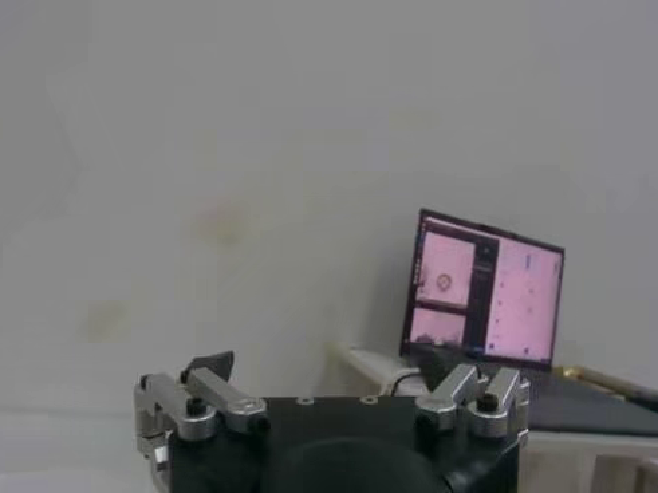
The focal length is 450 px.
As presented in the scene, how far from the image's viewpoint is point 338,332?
0.784 m

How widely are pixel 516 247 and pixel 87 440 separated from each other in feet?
2.519

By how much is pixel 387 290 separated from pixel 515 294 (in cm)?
23.9

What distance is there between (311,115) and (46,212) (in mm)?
434

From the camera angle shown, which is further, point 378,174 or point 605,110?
point 605,110

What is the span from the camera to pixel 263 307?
735mm

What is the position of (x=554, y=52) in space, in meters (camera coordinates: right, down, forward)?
(0.454, -0.391, 0.920)

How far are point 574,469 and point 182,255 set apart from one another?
0.938 meters

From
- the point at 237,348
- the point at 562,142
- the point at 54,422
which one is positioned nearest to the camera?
the point at 54,422

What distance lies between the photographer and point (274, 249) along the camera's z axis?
0.737 metres

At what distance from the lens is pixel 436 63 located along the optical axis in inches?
32.54

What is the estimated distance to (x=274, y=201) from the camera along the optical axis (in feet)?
2.404

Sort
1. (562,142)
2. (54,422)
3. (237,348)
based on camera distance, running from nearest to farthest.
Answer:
(54,422), (237,348), (562,142)

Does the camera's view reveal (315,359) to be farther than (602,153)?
No

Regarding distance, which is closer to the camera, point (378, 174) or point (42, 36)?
point (42, 36)

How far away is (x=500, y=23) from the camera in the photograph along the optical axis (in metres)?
0.871

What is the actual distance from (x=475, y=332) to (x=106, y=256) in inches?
24.50

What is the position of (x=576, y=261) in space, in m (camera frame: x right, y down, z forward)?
(0.527, 0.033, 0.968)

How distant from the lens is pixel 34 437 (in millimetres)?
551

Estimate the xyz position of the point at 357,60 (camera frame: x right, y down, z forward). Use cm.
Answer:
(4.8, -32.0, 77.3)

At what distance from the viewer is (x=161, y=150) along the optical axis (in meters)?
0.668

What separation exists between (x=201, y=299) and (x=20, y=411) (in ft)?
0.976

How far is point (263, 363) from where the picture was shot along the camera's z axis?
2.426ft
